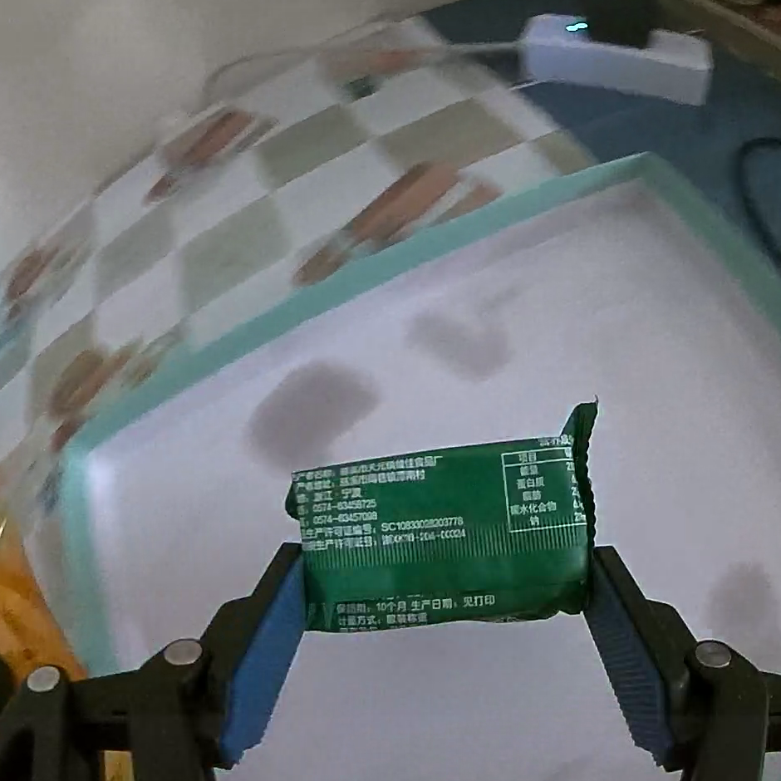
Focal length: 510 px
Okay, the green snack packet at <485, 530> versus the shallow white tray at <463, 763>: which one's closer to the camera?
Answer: The green snack packet.
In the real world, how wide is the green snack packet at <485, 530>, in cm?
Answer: 3.8 centimetres.
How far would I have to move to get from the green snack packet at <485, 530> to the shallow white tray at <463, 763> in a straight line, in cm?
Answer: 9.5 centimetres.
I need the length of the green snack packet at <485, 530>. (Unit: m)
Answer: 0.066 metres.
